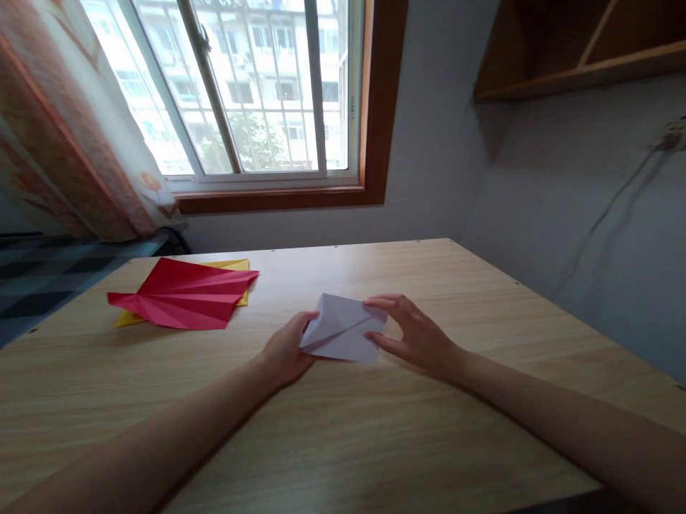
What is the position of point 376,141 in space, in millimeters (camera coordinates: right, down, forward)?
(139, -637, 954)

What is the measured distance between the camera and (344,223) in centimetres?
123.8

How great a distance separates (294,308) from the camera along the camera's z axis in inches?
17.21

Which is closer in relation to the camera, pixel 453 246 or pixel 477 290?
pixel 477 290

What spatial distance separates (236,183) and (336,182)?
0.447 m

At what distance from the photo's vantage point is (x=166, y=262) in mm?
487

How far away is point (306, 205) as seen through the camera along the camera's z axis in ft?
3.775

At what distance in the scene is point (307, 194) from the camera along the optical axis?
110.8 cm

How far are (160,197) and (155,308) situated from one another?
2.537ft

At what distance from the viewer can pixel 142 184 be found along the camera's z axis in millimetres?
852

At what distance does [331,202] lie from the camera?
44.99 inches

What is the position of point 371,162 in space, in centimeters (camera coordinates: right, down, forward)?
(12.4, -55.0, 100.7)

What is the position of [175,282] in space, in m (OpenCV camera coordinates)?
(-0.344, 0.069, 0.469)

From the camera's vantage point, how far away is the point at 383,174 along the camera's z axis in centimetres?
105.0

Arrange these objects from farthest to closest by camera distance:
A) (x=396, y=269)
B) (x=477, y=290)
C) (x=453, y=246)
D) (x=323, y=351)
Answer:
(x=453, y=246), (x=396, y=269), (x=477, y=290), (x=323, y=351)

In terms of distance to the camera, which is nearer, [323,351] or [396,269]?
[323,351]

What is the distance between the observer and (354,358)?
0.311m

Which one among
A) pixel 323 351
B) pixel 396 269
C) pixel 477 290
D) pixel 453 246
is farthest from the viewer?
pixel 453 246

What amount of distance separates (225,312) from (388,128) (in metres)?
1.050

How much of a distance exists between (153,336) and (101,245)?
0.835m

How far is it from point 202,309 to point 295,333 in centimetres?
21.7

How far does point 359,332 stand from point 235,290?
281 mm
